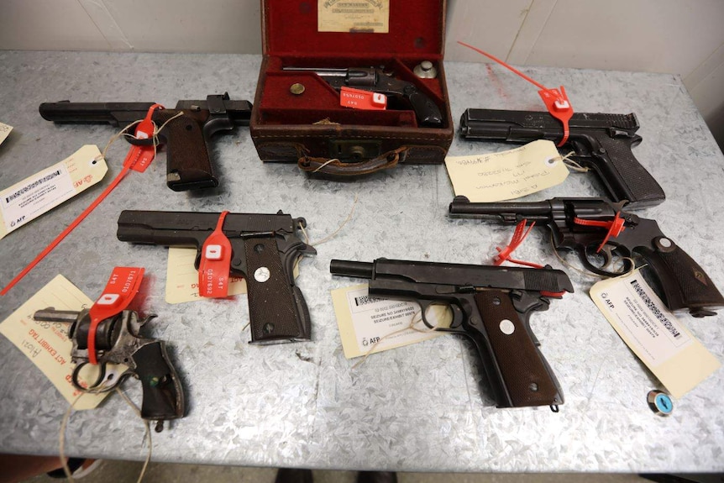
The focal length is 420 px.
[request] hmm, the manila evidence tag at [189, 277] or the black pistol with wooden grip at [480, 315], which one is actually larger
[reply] The black pistol with wooden grip
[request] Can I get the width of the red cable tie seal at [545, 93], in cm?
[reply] About 2.6 cm
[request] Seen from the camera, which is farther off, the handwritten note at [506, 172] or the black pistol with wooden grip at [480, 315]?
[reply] The handwritten note
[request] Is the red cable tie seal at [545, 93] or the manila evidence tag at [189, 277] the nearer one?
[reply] The manila evidence tag
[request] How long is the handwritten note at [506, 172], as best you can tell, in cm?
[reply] About 12.5 cm
